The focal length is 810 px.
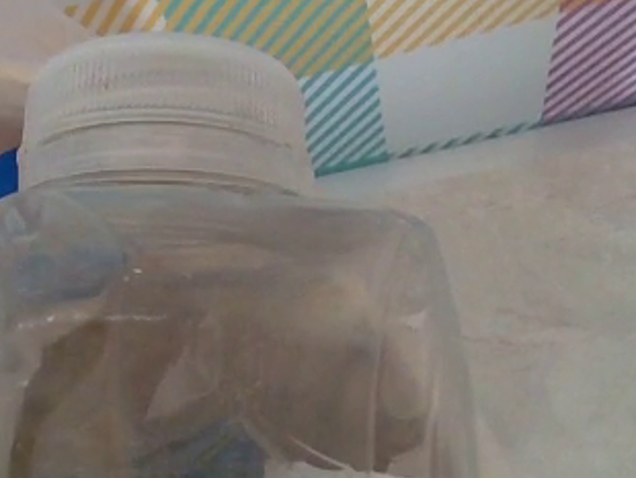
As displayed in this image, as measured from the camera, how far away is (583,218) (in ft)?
1.459

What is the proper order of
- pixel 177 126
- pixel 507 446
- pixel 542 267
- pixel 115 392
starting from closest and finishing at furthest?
1. pixel 115 392
2. pixel 177 126
3. pixel 507 446
4. pixel 542 267

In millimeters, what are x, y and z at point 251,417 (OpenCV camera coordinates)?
(-7, 20, 87)

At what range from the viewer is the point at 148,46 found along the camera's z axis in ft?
0.408

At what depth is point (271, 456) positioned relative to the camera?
0.281 ft

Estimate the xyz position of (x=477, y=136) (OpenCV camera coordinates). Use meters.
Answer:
(0.090, -0.059, 0.487)

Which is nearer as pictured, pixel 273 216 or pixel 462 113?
pixel 273 216

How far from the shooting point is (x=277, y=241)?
0.324 feet

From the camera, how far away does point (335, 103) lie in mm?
433

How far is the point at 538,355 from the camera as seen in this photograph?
41.7cm

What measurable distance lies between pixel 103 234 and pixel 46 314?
12 mm

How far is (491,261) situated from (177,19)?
0.677 feet

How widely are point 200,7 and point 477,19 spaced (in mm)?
133

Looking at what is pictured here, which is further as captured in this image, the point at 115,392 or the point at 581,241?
the point at 581,241

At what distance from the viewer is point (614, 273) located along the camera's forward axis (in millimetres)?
430

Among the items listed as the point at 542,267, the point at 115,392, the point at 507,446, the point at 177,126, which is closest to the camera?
the point at 115,392

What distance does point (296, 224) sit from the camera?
0.332 feet

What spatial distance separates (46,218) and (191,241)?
1.8 centimetres

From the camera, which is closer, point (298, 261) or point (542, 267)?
point (298, 261)

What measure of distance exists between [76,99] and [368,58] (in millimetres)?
301

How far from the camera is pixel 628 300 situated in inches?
16.66

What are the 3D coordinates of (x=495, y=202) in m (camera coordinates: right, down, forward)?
(0.094, -0.020, 0.456)
